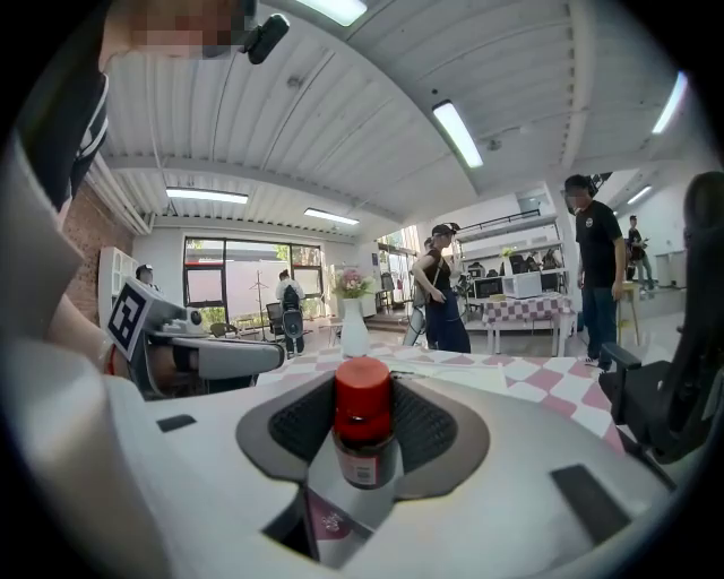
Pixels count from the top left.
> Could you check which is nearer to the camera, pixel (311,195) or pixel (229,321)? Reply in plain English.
Pixel (311,195), by the look of it.
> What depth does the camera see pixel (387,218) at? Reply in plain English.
It's roughly 12.7 ft from the lens.
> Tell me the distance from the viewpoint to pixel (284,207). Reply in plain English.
Roughly 10.6 ft from the viewpoint.
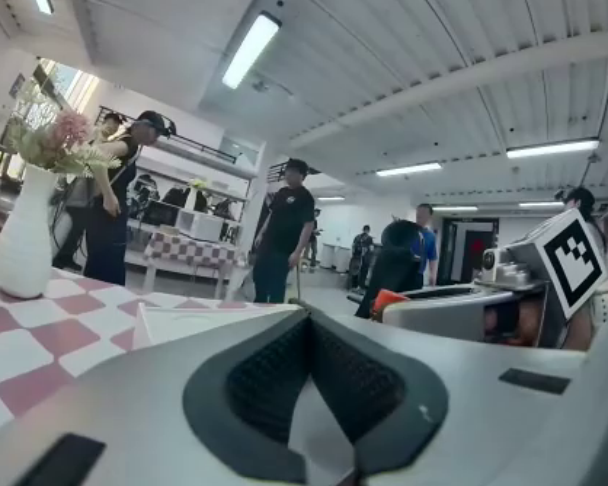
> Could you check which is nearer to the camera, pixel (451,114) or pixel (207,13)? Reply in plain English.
Pixel (207,13), by the look of it.
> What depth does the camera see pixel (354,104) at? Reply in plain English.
It's roughly 8.4 ft from the lens.
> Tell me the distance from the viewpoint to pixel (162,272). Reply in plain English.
Roughly 10.1 ft from the viewpoint.
